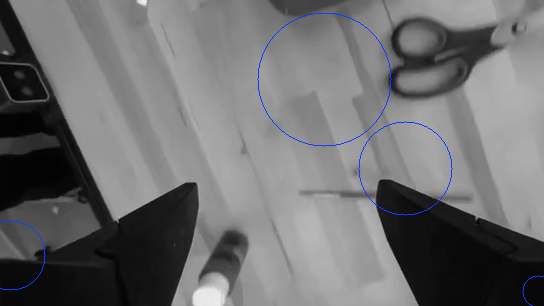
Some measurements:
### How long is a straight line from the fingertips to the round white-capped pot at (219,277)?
18.4 cm

